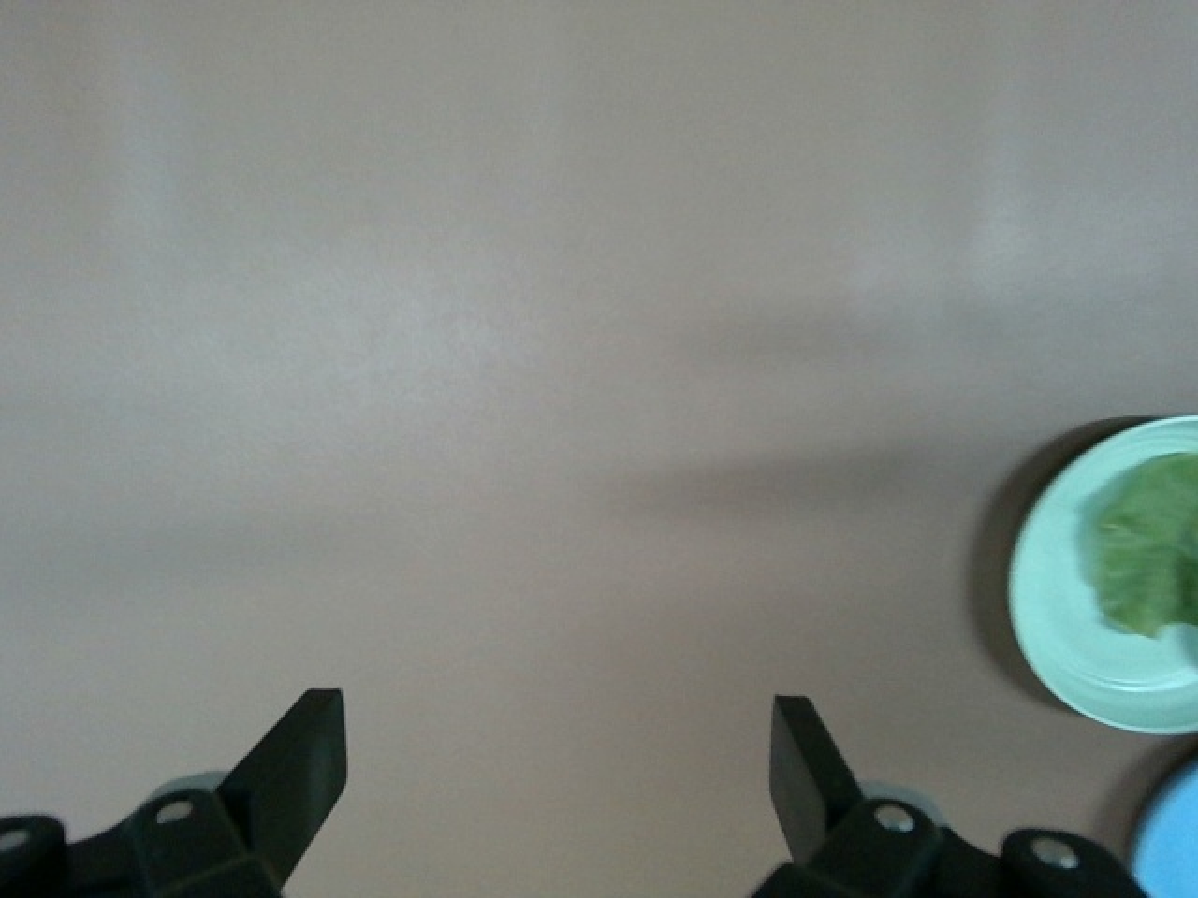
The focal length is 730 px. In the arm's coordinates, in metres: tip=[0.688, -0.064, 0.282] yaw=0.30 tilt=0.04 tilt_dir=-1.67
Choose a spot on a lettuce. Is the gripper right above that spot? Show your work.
Lettuce: pixel (1142, 534)
Where the gripper would land: (596, 497)
Gap right in the image ≈ 0.336 m
Gap up in the image ≈ -0.028 m
Image right, in the arm's axes = (cos(yaw), sin(yaw)) = (cos(0.30), sin(0.30)) = (0.955, 0.296)
Image up, in the arm's axes = (-sin(yaw), cos(yaw)) = (-0.296, 0.955)
Move = gap right × image right + gap up × image up = 0.336 × (0.955, 0.296) + (-0.028) × (-0.296, 0.955) = (0.329, 0.073) m
Target = tip + move = (0.688, -0.064) + (0.329, 0.073) = (1.017, 0.009) m
Length of the move = √(0.329² + 0.073²) = 0.337 m
Lined up (within 0.02 m)? 0.337 ≥ 0.02, so no
